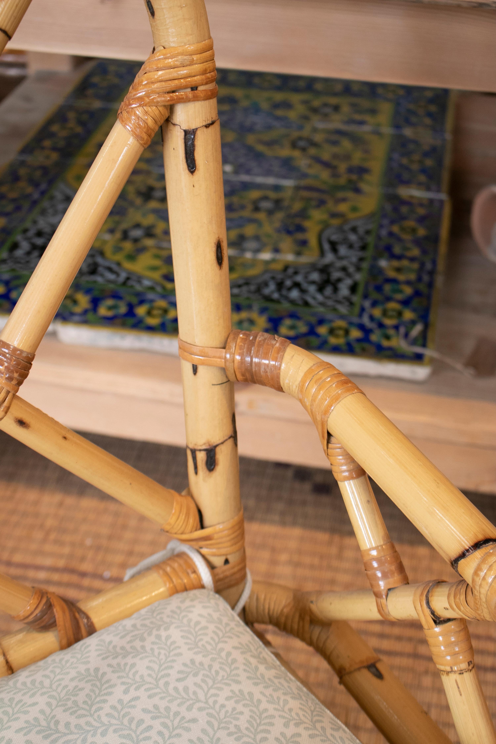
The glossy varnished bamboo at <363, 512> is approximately 0.7in in width.
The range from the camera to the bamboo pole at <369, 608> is 26.3in.
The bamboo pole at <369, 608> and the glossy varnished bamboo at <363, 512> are 2.9in apart.
